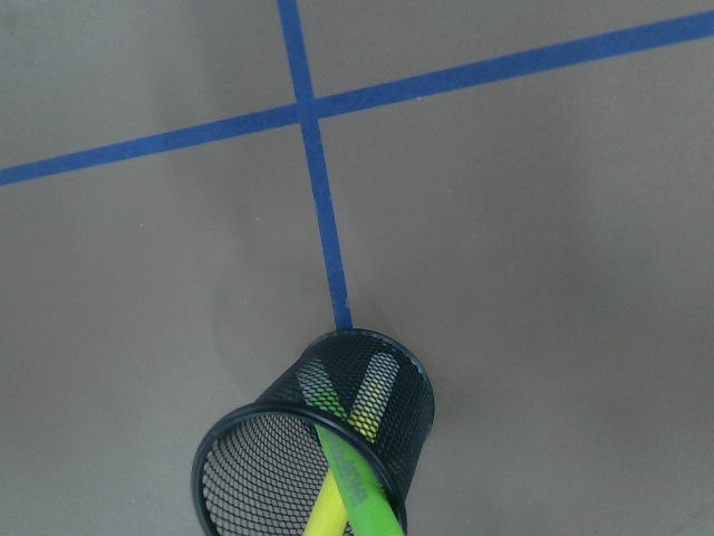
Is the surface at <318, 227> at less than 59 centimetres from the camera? Yes
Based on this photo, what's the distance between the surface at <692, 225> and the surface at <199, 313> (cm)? Estimated: 26.0 centimetres.
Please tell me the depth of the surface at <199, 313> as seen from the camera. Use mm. Estimated at 310 millimetres.
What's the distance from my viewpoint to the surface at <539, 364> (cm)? Estimated at 25.7 centimetres.
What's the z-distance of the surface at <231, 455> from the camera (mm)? About 231 millimetres.
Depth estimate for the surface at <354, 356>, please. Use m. Roughly 0.250 metres.
